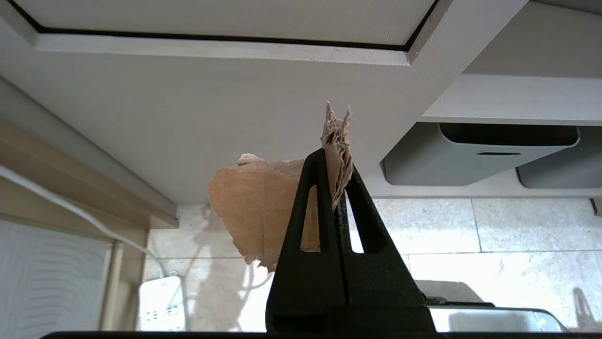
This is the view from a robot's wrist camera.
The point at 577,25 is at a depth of 46 cm.
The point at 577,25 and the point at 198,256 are 87 cm apart.
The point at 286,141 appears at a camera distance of 42 cm.
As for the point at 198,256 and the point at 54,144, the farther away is the point at 198,256.
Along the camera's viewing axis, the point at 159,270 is 76 cm out.
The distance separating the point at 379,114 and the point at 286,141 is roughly 13 cm.
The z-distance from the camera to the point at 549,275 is 80 cm.
